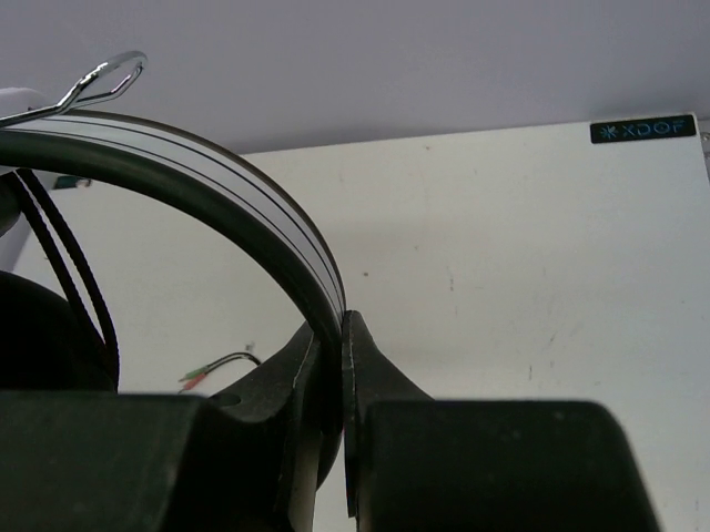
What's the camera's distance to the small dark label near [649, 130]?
20.9 inches
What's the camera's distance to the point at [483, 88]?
21.4 inches
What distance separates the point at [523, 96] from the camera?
21.4 inches
